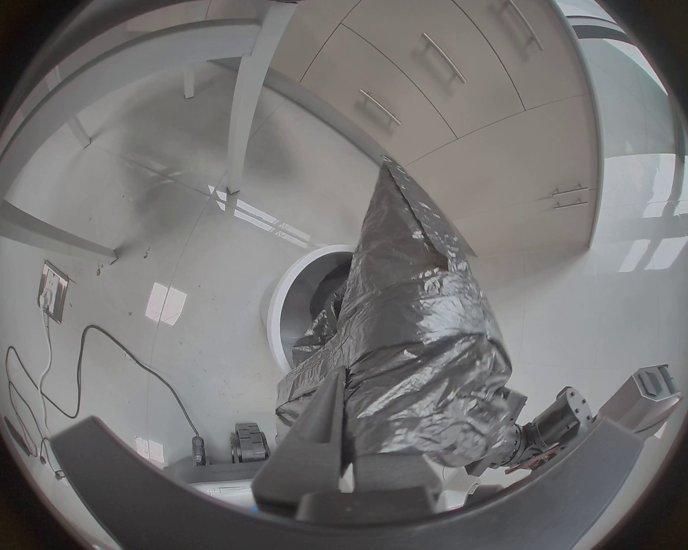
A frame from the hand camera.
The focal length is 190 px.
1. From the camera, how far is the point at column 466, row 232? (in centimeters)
approx. 83.0 cm
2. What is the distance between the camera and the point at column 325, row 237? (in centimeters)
approx. 53.6 cm
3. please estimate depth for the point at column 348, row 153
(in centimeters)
approx. 60.9 cm
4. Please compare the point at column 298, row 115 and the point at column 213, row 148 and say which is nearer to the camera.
the point at column 213, row 148
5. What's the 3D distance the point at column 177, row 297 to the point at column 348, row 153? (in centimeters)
approx. 69.3 cm
